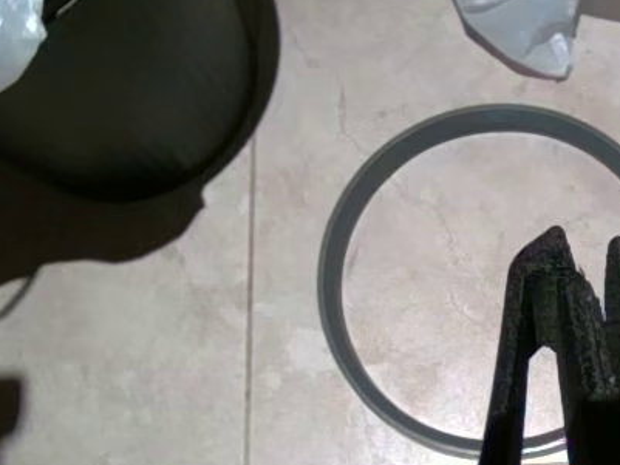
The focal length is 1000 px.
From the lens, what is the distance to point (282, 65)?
2.502 feet

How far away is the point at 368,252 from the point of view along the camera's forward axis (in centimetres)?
70.5

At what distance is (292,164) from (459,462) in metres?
0.247

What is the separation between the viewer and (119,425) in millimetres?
714

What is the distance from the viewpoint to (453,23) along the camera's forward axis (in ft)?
2.427

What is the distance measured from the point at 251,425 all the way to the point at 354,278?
4.83 inches

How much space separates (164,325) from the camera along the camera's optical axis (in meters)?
0.728

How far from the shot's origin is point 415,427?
2.164 ft

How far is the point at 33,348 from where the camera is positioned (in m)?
0.748

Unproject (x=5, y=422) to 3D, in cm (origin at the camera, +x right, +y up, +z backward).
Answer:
(-20.5, -13.4, -73.6)

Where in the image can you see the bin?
[147,56]

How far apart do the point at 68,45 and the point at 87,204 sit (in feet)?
0.778

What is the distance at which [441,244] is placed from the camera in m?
0.694

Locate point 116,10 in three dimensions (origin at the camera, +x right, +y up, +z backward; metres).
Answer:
(-0.095, 0.114, -0.556)

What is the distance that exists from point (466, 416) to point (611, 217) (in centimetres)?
17.2
